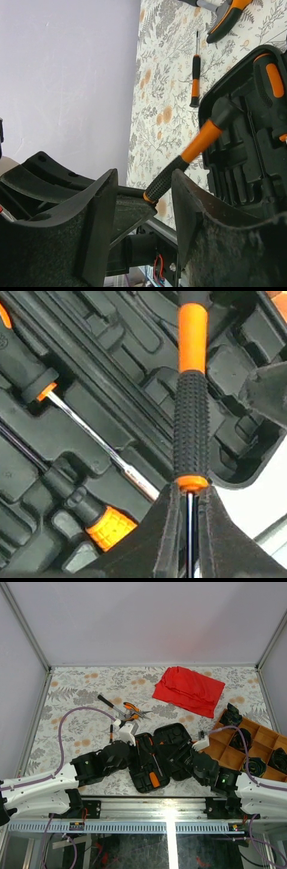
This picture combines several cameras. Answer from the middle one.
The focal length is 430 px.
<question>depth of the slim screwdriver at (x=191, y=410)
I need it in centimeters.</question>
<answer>14.8 cm</answer>
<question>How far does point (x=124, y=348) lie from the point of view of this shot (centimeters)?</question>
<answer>31.0 cm</answer>
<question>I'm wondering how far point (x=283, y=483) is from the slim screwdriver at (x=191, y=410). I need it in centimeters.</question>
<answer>24.3 cm</answer>
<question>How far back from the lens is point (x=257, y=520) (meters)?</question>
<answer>0.347 m</answer>
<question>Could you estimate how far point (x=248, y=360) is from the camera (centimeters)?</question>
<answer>34.3 cm</answer>
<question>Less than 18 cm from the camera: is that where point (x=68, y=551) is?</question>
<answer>No</answer>
